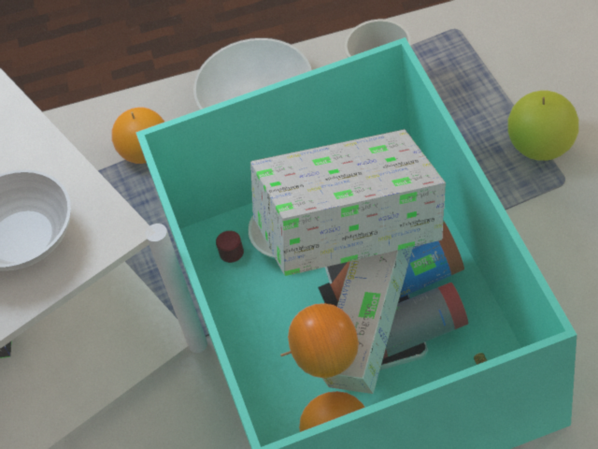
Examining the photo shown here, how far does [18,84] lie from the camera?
106.50 inches

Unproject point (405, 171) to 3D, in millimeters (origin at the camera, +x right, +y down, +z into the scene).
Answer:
(102, -50, 1267)

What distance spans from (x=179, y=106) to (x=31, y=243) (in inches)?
16.22

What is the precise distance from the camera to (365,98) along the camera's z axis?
4.731 feet

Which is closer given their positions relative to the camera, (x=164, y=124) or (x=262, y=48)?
(x=164, y=124)

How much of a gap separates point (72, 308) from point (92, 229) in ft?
0.70

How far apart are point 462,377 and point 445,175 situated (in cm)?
32.1

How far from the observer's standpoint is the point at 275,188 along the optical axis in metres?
1.25

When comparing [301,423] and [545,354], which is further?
[301,423]

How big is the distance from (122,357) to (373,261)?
295mm

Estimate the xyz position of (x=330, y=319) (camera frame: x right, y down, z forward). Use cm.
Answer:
(2.9, 8.7, 121.8)

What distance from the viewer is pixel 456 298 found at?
1329mm

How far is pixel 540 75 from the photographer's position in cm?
157.3

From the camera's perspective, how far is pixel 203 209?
58.65 inches

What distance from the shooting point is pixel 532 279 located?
121.6cm

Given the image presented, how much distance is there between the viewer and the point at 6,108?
1.37 meters

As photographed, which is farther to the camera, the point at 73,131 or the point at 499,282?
the point at 73,131
